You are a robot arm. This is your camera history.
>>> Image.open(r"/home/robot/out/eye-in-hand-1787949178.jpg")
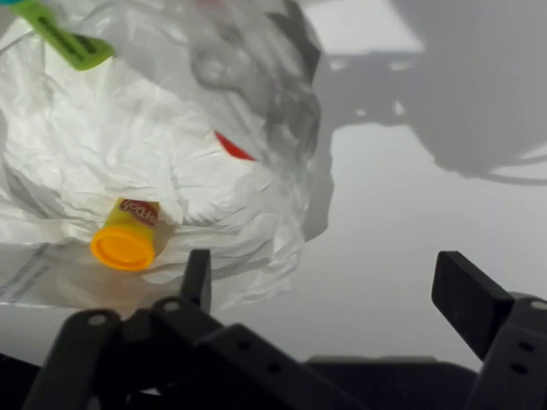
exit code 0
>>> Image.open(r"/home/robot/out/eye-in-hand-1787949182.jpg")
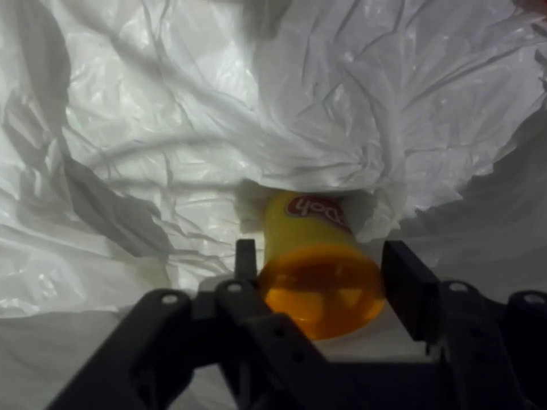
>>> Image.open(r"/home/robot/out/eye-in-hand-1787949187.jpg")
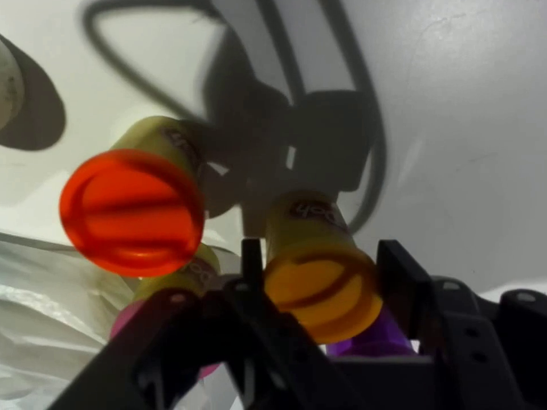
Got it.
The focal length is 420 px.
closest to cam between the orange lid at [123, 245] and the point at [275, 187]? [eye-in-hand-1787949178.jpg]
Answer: The point at [275, 187].
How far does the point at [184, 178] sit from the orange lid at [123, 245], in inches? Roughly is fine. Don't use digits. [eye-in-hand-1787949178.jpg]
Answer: Three inches.
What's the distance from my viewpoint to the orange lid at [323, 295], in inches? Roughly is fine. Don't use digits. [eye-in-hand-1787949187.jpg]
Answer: Six inches.
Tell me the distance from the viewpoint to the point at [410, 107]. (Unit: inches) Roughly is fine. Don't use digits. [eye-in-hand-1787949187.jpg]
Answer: Seven inches.
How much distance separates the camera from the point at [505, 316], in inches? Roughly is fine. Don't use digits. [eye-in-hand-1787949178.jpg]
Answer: Five inches.
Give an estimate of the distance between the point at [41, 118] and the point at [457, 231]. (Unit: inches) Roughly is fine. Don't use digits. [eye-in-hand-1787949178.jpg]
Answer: Fourteen inches.
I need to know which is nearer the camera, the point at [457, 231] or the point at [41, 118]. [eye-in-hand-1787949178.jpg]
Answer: The point at [41, 118].
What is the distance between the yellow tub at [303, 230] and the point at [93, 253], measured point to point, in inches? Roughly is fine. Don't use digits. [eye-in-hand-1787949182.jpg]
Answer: Three inches.
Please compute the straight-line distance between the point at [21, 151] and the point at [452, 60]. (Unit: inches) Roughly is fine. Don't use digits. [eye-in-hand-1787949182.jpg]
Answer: Seven inches.
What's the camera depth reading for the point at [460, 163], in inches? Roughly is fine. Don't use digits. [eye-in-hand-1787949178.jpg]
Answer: Thirteen inches.
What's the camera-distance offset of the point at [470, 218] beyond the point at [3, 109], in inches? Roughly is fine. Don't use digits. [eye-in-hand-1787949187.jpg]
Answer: Two inches.
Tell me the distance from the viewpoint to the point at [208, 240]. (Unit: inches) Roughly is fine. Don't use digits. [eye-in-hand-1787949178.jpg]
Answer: Fourteen inches.
